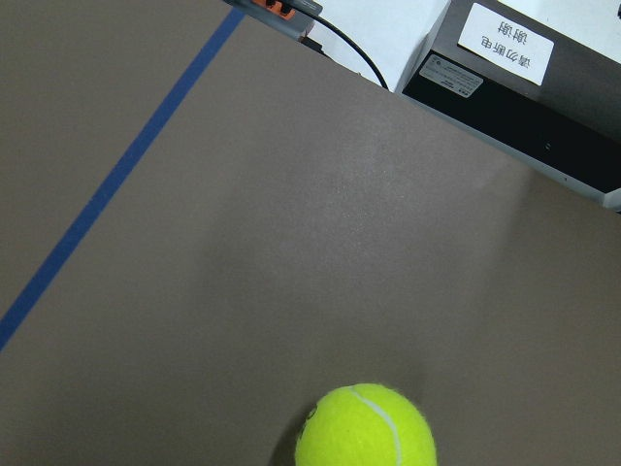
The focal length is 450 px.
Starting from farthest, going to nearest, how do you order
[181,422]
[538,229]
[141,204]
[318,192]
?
[538,229]
[318,192]
[141,204]
[181,422]

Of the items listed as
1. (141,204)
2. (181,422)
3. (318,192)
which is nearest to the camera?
(181,422)

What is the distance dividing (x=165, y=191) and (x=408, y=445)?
0.620 ft

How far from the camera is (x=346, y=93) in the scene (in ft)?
1.001

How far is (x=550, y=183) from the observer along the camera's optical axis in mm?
319

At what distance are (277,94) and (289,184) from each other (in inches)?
2.47

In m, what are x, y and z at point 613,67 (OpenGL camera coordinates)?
(0.276, 0.149, -0.406)

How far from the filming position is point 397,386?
10.42 inches

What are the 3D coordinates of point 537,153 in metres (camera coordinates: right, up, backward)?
(0.212, 0.073, -0.419)

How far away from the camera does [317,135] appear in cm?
29.4

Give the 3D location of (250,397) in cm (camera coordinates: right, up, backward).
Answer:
(-3.3, -9.2, -24.9)

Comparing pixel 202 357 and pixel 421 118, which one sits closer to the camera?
pixel 202 357

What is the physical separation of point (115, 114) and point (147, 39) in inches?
2.20

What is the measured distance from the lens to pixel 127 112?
27.5 centimetres

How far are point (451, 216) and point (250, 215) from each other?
0.435ft

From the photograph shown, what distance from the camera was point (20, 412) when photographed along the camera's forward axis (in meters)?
0.227

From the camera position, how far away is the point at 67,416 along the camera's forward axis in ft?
0.756

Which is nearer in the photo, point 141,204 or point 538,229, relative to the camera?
point 141,204

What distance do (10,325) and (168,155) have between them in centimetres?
12.6

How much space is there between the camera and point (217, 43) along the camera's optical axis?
29.7 centimetres

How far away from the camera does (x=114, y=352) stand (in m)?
0.242

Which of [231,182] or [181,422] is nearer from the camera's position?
[181,422]

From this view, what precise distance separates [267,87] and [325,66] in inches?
1.75
